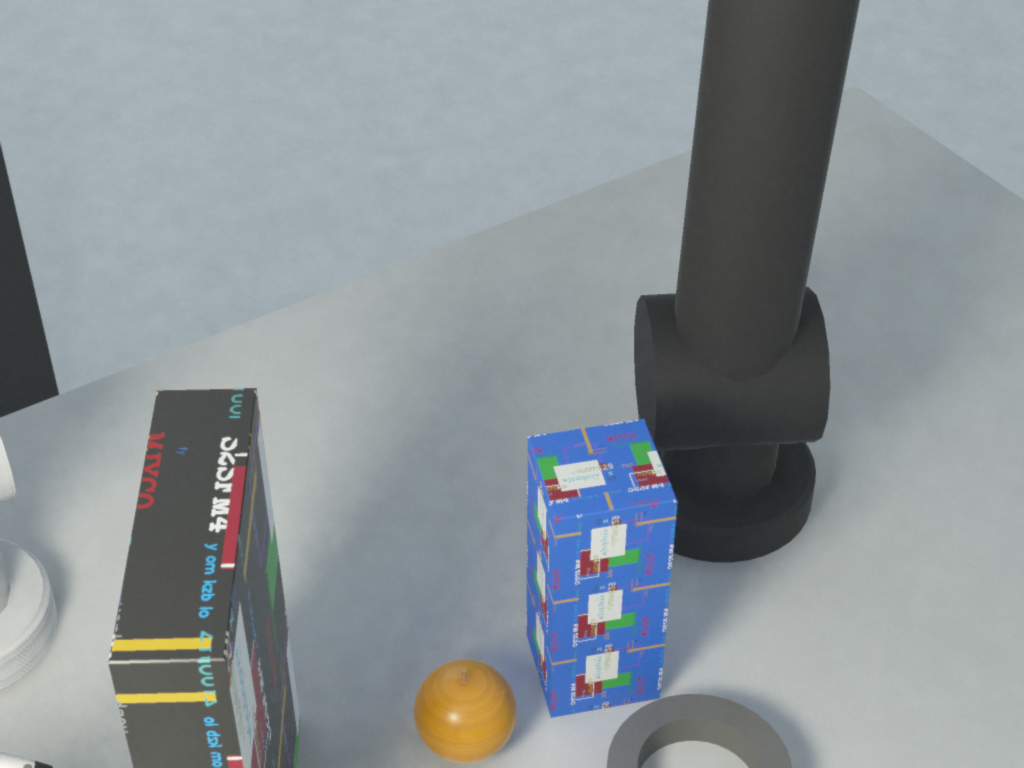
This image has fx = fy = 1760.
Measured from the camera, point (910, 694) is 1144 mm away.
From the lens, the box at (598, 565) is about 1041 mm away.
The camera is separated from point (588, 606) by 1064 mm.
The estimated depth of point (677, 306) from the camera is 1146 mm.
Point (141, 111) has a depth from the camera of 3299 mm.
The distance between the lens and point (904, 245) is 1501 mm.
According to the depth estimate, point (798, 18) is 928 mm from the camera.
